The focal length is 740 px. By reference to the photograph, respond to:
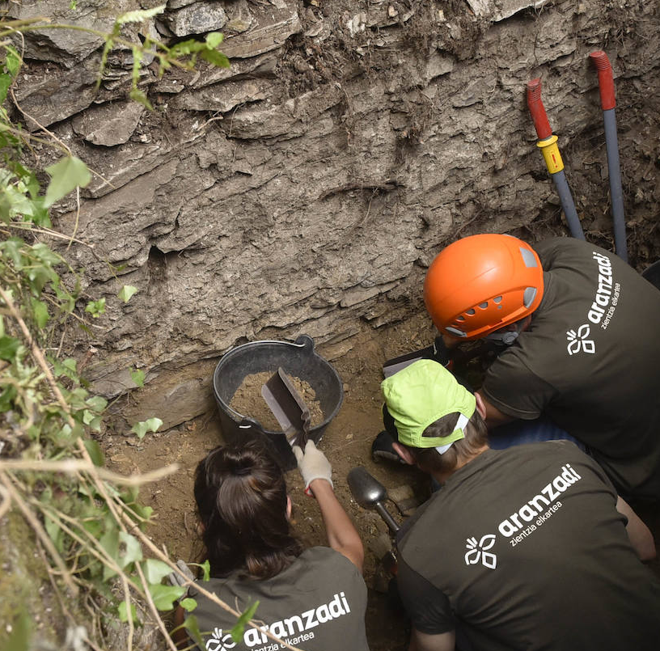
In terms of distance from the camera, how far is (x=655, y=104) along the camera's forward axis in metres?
3.81

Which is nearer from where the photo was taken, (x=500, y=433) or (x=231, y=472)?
(x=231, y=472)

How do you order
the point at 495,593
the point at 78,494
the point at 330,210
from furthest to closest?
the point at 330,210 → the point at 495,593 → the point at 78,494

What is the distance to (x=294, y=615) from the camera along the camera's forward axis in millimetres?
2007

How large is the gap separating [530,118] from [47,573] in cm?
307

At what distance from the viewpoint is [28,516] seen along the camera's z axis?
1.10m

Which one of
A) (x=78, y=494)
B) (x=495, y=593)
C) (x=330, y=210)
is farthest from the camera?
(x=330, y=210)

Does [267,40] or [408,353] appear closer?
[267,40]

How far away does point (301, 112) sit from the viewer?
3.01m

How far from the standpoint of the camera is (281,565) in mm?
2189

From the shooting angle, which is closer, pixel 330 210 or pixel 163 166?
pixel 163 166

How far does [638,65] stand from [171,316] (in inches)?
99.6

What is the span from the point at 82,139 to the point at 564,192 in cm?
219

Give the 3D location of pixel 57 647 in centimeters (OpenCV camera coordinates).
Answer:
(-46, 54, 121)

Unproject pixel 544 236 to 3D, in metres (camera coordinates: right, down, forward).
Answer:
(1.14, -0.47, 4.00)

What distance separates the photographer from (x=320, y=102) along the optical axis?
3046mm

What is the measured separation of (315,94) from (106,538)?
2.15 m

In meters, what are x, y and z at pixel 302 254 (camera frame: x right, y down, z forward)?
(-0.12, -0.32, 3.41)

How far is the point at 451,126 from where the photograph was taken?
342 cm

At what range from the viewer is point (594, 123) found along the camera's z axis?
12.3 feet

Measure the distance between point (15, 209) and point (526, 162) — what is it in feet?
8.65

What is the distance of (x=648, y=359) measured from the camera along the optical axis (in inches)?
112

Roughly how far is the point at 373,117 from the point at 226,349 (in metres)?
1.22
